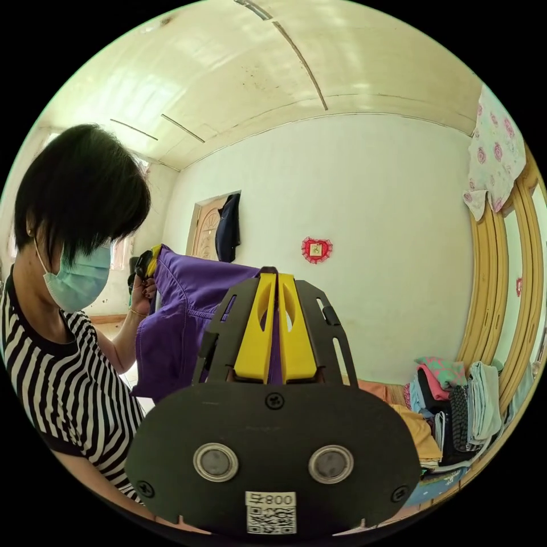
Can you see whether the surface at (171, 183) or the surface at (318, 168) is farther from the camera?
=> the surface at (171, 183)
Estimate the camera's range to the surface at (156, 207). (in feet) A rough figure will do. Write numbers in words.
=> eight feet
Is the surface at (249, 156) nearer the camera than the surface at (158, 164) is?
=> yes
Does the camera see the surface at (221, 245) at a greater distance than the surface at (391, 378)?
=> yes
